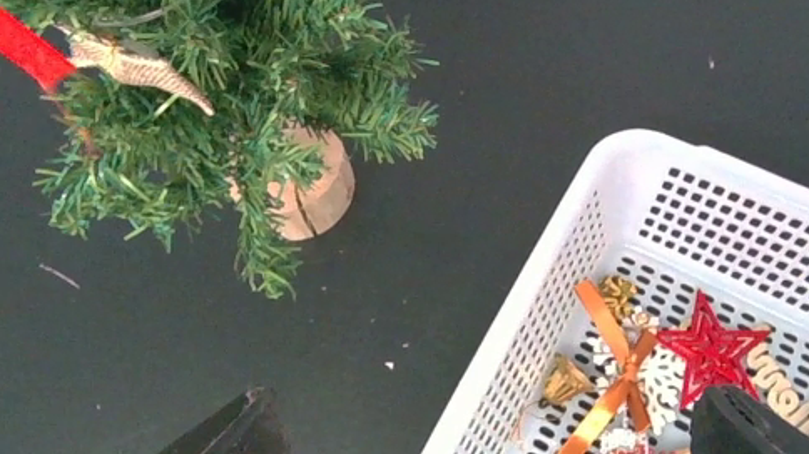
Between the red star and the gold ornament, the object the gripper's fingertips would have to travel farther to reach is the red star.
To place the gold bow at the basket seen at (746, 169), the robot would have to move it horizontally to the right in the image.
the gold ornament is the destination; in depth from the camera, the basket seen at (746, 169) goes closer
